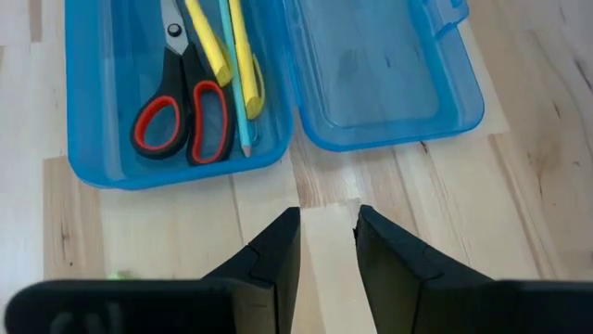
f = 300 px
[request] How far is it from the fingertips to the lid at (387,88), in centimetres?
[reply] 16.6
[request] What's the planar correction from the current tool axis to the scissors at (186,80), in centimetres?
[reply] left by 9.4, up by 3.9
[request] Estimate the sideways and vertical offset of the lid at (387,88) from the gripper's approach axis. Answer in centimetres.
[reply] right by 5.9, up by 3.1
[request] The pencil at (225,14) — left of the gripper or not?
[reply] yes
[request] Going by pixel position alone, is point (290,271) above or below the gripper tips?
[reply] below
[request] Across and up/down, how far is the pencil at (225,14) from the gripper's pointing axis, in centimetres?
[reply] left by 7.0, up by 8.6
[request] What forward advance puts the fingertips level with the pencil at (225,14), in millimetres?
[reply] 170
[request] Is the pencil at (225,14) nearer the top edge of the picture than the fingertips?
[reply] yes
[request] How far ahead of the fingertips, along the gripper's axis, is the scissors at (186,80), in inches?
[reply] 5.3
